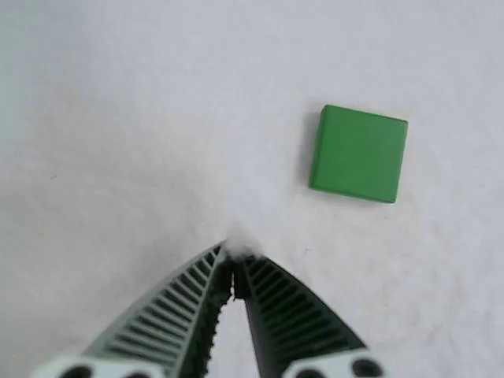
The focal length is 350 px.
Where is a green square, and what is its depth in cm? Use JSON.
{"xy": [360, 153], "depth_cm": 14.4}
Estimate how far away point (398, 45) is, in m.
0.160
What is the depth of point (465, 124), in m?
0.158
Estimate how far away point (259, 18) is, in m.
0.159
